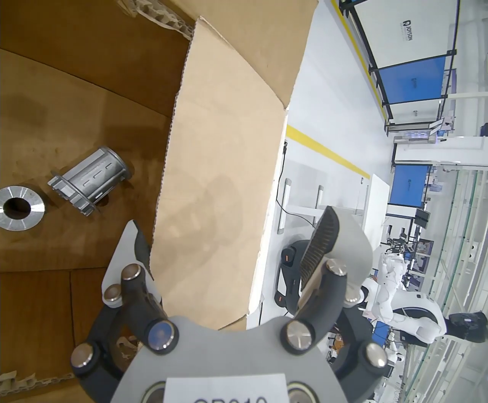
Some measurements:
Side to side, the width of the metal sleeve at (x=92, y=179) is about 1.7 inches.
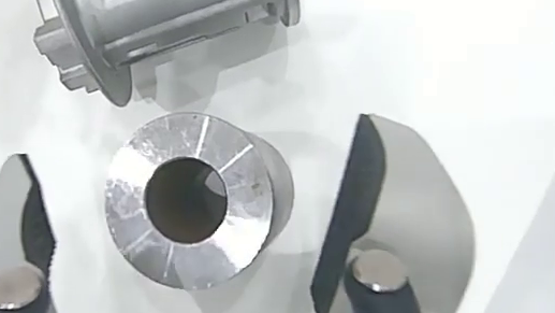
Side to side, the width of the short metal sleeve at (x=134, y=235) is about 1.6 inches.
